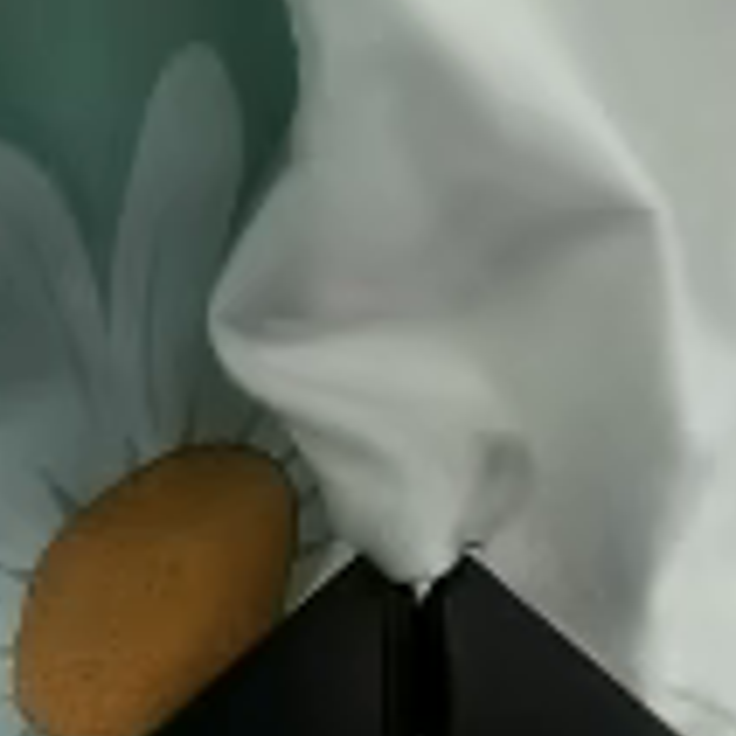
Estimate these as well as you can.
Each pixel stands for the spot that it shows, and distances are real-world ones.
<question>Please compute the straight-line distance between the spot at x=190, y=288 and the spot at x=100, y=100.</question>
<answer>My estimate is 2 cm.</answer>
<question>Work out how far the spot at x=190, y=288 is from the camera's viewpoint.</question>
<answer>It's about 17 cm away.</answer>
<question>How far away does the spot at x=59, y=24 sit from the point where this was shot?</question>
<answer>About 14 cm from the camera.</answer>
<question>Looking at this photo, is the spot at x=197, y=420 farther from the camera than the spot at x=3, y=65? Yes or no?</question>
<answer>yes</answer>
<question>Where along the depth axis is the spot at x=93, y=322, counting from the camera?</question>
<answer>Roughly 16 cm.</answer>
